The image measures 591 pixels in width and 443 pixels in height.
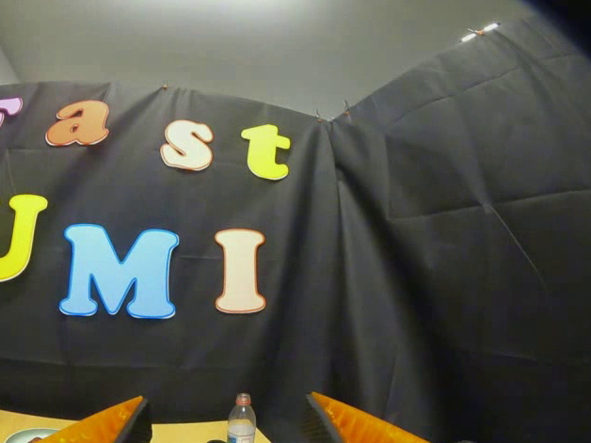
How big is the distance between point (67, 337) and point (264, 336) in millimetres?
636

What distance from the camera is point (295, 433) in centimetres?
74.6

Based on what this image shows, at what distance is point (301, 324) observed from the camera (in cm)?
94.6

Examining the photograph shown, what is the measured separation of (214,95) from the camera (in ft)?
3.899

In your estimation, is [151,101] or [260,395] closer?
[260,395]

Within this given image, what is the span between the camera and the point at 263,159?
117.5 centimetres

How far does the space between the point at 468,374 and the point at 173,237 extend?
970 mm

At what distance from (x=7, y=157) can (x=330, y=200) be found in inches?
46.90

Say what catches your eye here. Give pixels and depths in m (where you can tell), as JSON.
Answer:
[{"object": "pale plate", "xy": [25, 437], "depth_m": 0.289}, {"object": "clear bottle", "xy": [240, 431]}]

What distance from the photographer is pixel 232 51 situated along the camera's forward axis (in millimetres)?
1744

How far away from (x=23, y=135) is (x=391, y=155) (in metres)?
1.307

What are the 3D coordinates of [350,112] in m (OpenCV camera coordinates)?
(0.279, -0.580, 1.321)

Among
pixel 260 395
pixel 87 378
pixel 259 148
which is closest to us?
pixel 87 378

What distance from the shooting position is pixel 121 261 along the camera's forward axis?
0.776 metres

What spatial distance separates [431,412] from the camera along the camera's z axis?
617 mm

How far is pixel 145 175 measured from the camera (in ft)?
2.964

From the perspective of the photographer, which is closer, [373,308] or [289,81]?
[373,308]

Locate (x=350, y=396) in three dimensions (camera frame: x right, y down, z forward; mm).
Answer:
(198, 570, 753)
